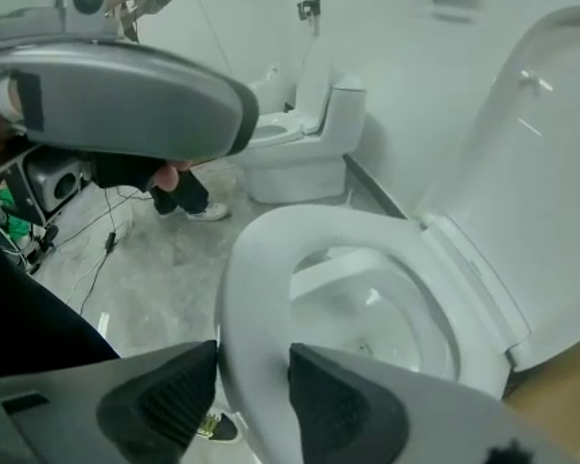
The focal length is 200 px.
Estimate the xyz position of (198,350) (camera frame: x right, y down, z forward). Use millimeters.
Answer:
(-45, 61, 86)

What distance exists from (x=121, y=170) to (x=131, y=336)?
0.97 m

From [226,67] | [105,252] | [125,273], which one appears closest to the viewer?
[125,273]

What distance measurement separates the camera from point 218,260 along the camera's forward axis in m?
0.92

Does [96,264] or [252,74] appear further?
[252,74]

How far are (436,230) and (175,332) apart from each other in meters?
0.93

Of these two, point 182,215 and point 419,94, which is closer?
point 419,94

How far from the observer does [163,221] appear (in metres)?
1.11

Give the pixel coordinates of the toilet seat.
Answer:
(255,289)

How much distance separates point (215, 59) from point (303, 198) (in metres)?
2.03

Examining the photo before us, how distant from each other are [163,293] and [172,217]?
20.99 inches

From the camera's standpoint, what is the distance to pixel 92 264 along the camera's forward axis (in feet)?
2.96

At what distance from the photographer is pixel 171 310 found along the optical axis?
0.75m

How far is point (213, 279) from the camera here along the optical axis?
2.817ft

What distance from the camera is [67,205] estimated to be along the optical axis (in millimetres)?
1353

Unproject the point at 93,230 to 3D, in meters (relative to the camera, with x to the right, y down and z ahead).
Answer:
(-1.449, -0.031, 1.092)

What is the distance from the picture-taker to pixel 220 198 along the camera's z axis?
1.23m

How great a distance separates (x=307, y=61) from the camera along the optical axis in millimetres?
842
